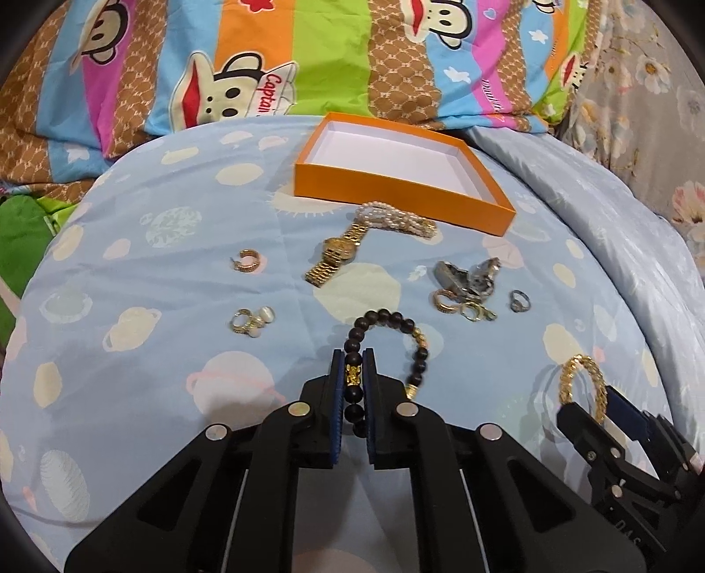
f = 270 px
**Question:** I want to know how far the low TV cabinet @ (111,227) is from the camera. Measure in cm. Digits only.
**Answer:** low TV cabinet not found

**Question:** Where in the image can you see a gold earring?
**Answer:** (245,260)

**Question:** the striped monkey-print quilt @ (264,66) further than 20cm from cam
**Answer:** yes

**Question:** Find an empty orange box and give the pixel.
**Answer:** (396,194)

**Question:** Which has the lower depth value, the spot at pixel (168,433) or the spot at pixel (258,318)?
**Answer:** spot at pixel (168,433)

